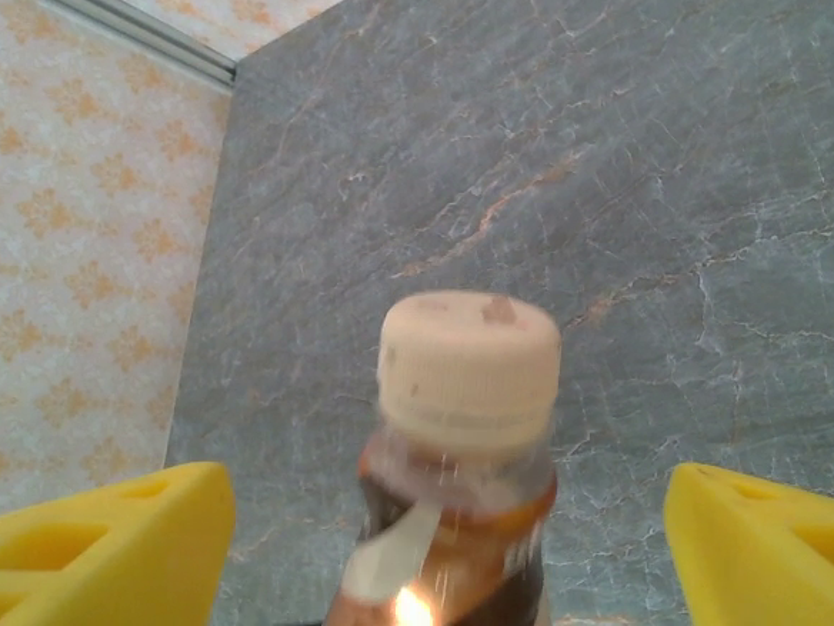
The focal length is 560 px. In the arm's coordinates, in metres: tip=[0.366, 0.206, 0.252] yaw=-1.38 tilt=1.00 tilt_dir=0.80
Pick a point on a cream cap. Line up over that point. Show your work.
Cream cap: pixel (470, 355)
Going straight down, the gripper lands at: (449, 488)
Gap right in the picture ≈ 0.011 m
Gap up in the picture ≈ 0.020 m
Picture right, in the arm's axes = (cos(yaw), sin(yaw)) = (cos(-1.38), sin(-1.38)) = (0.190, -0.982)
Picture up, in the arm's axes = (-sin(yaw), cos(yaw)) = (0.982, 0.190)
Move = gap right × picture right + gap up × picture up = 0.011 × (0.190, -0.982) + 0.020 × (0.982, 0.190) = (0.022, -0.007) m
Target = tip + move = (0.366, 0.206) + (0.022, -0.007) = (0.388, 0.199) m
Distance to move = √(0.022² + (-0.007)²) = 0.023 m
Lined up before moving (within 0.02 m)? 0.023 ≥ 0.02, so no
